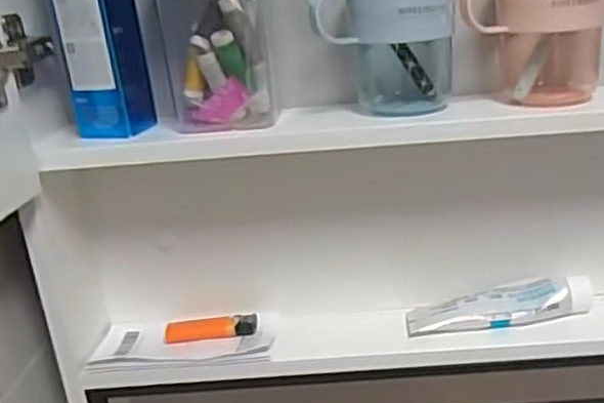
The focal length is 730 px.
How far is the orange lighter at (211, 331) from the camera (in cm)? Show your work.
Opposite edges: (164, 334), (258, 324)
Actual span ≈ 8.6 cm
Span in pixels = √((258 - 164)² + (334 - 324)²) = 95 px
Distance from the camera = focal length × actual span / span in pixels = 730 × 8.6 / 95 = 66.1 cm
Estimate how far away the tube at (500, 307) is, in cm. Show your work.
Opposite edges: (405, 325), (593, 291)
Actual span ≈ 16.8 cm
Span in pixels = √((593 - 405)² + (325 - 291)²) = 191 px
Distance from the camera = focal length × actual span / span in pixels = 730 × 16.8 / 191 = 64.2 cm
